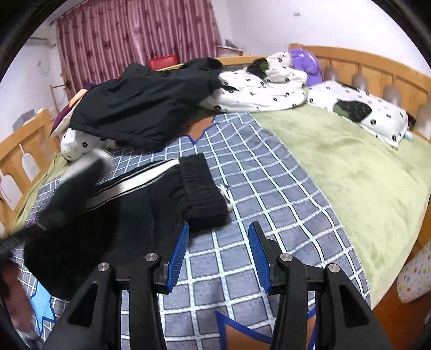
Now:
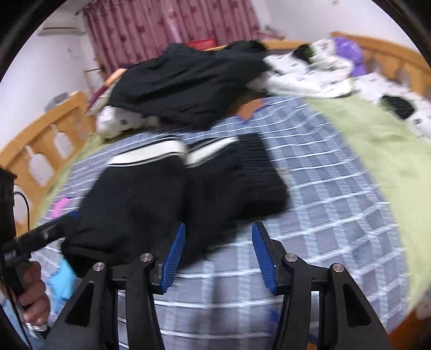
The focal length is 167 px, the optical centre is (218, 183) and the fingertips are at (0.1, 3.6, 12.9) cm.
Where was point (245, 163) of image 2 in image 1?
[187, 183]
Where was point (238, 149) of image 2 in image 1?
[181, 170]
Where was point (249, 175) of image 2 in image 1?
[190, 194]
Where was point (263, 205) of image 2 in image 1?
[203, 221]
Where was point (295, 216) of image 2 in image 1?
[237, 227]
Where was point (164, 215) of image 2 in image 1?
[119, 236]
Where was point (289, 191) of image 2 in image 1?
[231, 205]
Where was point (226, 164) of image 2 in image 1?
[169, 185]
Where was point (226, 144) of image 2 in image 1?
[170, 167]
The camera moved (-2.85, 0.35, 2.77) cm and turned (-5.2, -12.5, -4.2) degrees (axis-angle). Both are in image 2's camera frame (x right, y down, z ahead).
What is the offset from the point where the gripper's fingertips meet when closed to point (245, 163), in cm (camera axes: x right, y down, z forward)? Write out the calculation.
Match in image 1: (187, 183)
Lens distortion: small
Without the rotation = (187, 183) rotated by (5.2, 12.5, 4.2) degrees = (224, 167)
Parallax in x = 224 - 245 = -21 px
Pixels from centre = 224 - 218 = 6 px
Depth = (focal length * move right - pixels from centre * move ahead) / parallax = (167 * (-2.85) - 6 * 2.77) / (-21) = (-475.95 - 16.62) / (-21) = -492.57 / (-21) = 23.5 cm
Right of the camera = (x - centre x) * depth / focal length = (245 - 218) * 23.5 / 167 = 3.8 cm
Down from the camera = (y - centre y) * depth / focal length = (163 - 183) * 23.5 / 167 = -2.8 cm
From the fingertips = (right, down, depth) - fingertips = (3.8, -2.8, 23.5) - (0.1, 3.6, 12.9) = (3.7, -6.4, 10.6) cm
Would closing now pinch that exact spot? no
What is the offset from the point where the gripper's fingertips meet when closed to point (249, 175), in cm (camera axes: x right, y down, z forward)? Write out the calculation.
Match in image 1: (190, 194)
Lens distortion: small
Without the rotation = (190, 194) rotated by (5.2, 12.5, 4.2) degrees = (227, 178)
Parallax in x = 227 - 249 = -22 px
Pixels from centre = 227 - 218 = 9 px
Depth = (focal length * move right - pixels from centre * move ahead) / parallax = (167 * (-2.85) - 9 * 2.77) / (-22) = (-475.95 - 24.93) / (-22) = -500.88 / (-22) = 22.8 cm
Right of the camera = (x - centre x) * depth / focal length = (249 - 218) * 22.8 / 167 = 4.2 cm
Down from the camera = (y - centre y) * depth / focal length = (175 - 183) * 22.8 / 167 = -1.1 cm
From the fingertips = (right, down, depth) - fingertips = (4.2, -1.1, 22.8) - (0.1, 3.6, 12.9) = (4.1, -4.7, 9.9) cm
Would closing now pinch that exact spot? no
